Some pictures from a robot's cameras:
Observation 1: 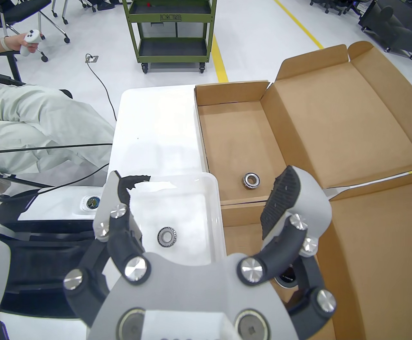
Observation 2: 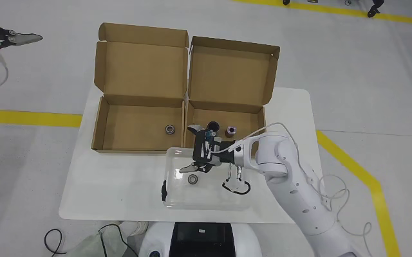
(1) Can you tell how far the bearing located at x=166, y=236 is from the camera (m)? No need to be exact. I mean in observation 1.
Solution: Around 0.30 m.
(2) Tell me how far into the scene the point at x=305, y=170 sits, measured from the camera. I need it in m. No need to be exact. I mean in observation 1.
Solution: Around 0.32 m.
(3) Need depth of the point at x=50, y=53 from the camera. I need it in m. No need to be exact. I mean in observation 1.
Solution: Around 1.42 m.
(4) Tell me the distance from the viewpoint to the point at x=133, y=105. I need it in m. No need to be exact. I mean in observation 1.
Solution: Around 0.46 m.
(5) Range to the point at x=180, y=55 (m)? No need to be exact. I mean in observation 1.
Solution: Around 1.28 m.
